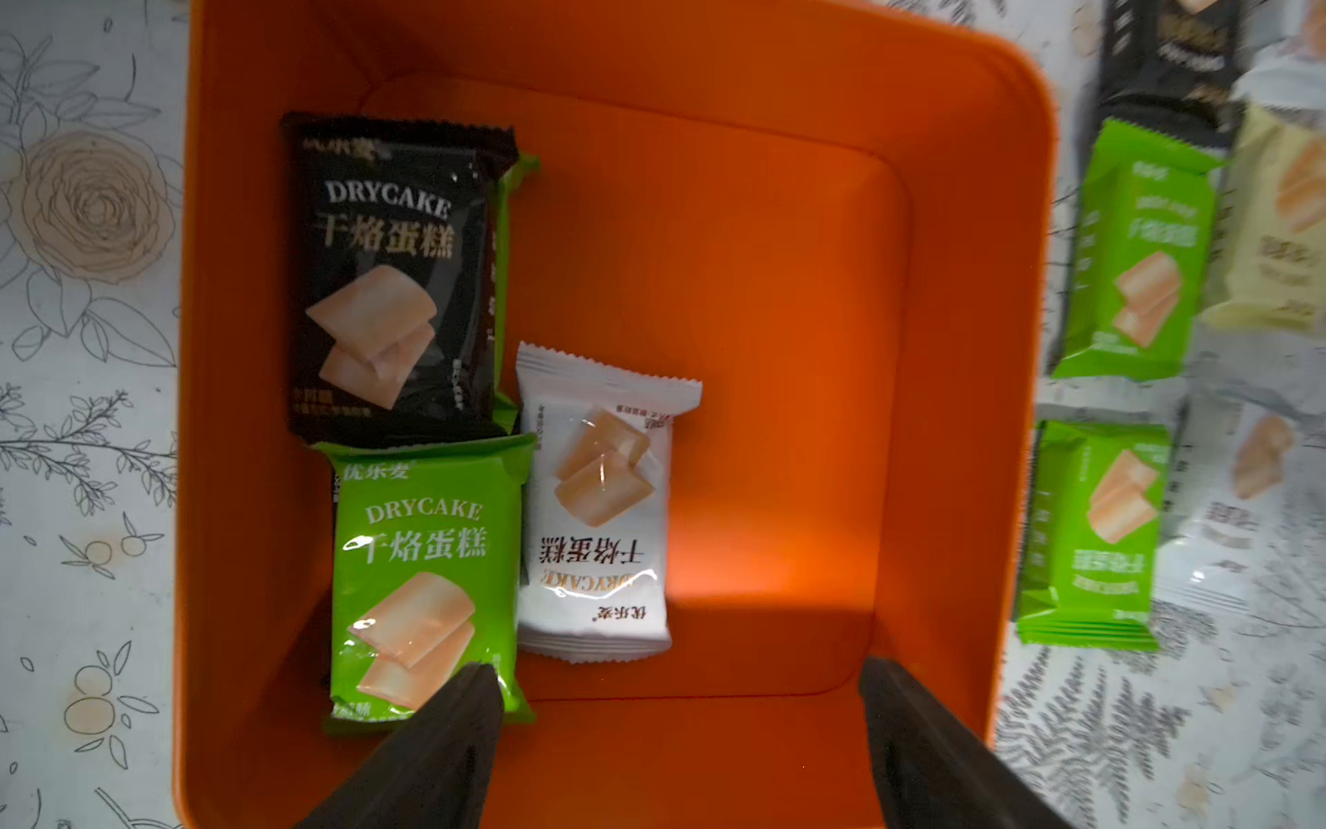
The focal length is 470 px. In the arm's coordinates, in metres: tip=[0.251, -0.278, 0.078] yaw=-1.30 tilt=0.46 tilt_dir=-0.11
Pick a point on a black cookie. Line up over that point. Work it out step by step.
Black cookie: pixel (399, 279)
Where the gripper would land: (640, 582)
Offset right in the image: about -0.061 m
Offset up in the image: about 0.081 m
Image right, in the arm's axes = (cos(yaw), sin(yaw)) = (cos(-1.30), sin(-1.30)) = (0.267, -0.964)
Image up, in the arm's axes = (-sin(yaw), cos(yaw)) = (0.964, 0.267)
Move = offset right * image right + offset up * image up = -0.061 * (0.267, -0.964) + 0.081 * (0.964, 0.267) = (0.062, 0.080) m
Goal = tip + move = (0.251, -0.278) + (0.062, 0.080) = (0.313, -0.198) m
Distance to move = sqrt(0.062^2 + 0.080^2) = 0.101 m
Lined up before moving (within 0.02 m)? 0.101 >= 0.02, so no
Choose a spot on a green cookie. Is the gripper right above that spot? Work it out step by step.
Green cookie: pixel (426, 574)
Where the gripper would land: (640, 582)
Offset right in the image: about -0.057 m
Offset up in the image: about 0.012 m
Image right, in the arm's axes = (cos(yaw), sin(yaw)) = (cos(-1.30), sin(-1.30)) = (0.267, -0.964)
Image up, in the arm's axes = (-sin(yaw), cos(yaw)) = (0.964, 0.267)
Move = offset right * image right + offset up * image up = -0.057 * (0.267, -0.964) + 0.012 * (0.964, 0.267) = (-0.004, 0.058) m
Goal = tip + move = (0.251, -0.278) + (-0.004, 0.058) = (0.247, -0.220) m
Distance to move = sqrt((-0.004)^2 + 0.058^2) = 0.058 m
Lined up (within 0.02 m)? 0.058 >= 0.02, so no
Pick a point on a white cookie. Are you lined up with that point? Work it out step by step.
White cookie: pixel (600, 503)
Where the gripper would land: (640, 582)
Offset right in the image: about -0.012 m
Offset up in the image: about 0.024 m
Image right, in the arm's axes = (cos(yaw), sin(yaw)) = (cos(-1.30), sin(-1.30)) = (0.267, -0.964)
Image up, in the arm's axes = (-sin(yaw), cos(yaw)) = (0.964, 0.267)
Move = offset right * image right + offset up * image up = -0.012 * (0.267, -0.964) + 0.024 * (0.964, 0.267) = (0.020, 0.018) m
Goal = tip + move = (0.251, -0.278) + (0.020, 0.018) = (0.271, -0.260) m
Distance to move = sqrt(0.020^2 + 0.018^2) = 0.027 m
Lined up (within 0.02 m)? 0.027 >= 0.02, so no
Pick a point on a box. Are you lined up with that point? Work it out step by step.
Box: pixel (968, 358)
Where the gripper would land: (640, 582)
Offset right in the image: about 0.099 m
Offset up in the image: about 0.065 m
Image right, in the arm's axes = (cos(yaw), sin(yaw)) = (cos(-1.30), sin(-1.30)) = (0.267, -0.964)
Image up, in the arm's axes = (-sin(yaw), cos(yaw)) = (0.964, 0.267)
Move = offset right * image right + offset up * image up = 0.099 * (0.267, -0.964) + 0.065 * (0.964, 0.267) = (0.089, -0.078) m
Goal = tip + move = (0.251, -0.278) + (0.089, -0.078) = (0.340, -0.356) m
Distance to move = sqrt(0.089^2 + (-0.078)^2) = 0.118 m
Lined up (within 0.02 m)? 0.118 >= 0.02, so no
